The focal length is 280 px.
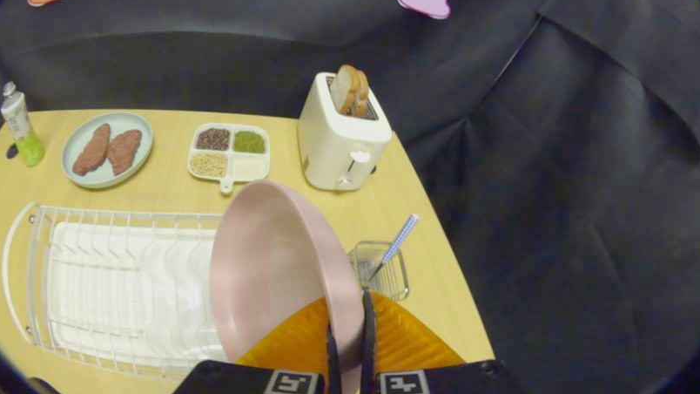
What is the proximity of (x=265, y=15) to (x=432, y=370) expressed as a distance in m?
0.686

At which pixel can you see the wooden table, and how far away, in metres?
[172,192], 0.422 metres

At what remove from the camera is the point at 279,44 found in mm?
547

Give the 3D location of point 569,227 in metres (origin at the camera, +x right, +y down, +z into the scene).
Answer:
(0.639, 0.112, 0.626)

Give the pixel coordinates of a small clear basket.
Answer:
[385,274]

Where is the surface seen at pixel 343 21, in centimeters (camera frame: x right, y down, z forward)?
(-1.7, -47.0, 53.4)

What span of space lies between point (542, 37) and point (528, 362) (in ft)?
4.202

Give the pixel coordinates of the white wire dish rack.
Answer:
[117,288]

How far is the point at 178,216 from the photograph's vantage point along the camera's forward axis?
0.367 metres

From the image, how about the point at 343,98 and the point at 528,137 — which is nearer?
the point at 343,98

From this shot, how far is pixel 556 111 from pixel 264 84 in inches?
33.40

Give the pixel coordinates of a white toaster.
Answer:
(340, 136)

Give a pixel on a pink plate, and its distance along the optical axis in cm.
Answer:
(278, 267), 21.3 cm

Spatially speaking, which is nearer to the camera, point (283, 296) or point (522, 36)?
point (283, 296)

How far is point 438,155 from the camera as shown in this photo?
1102 millimetres

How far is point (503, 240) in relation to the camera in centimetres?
84.4

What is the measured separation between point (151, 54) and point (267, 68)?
30.5cm

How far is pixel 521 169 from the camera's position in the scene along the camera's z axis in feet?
2.557

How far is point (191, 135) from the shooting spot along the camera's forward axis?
52.1 cm

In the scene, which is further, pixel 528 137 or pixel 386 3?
pixel 528 137

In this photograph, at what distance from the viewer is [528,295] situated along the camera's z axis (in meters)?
0.735

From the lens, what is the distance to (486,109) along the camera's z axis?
878 millimetres

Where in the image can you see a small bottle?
(21, 127)
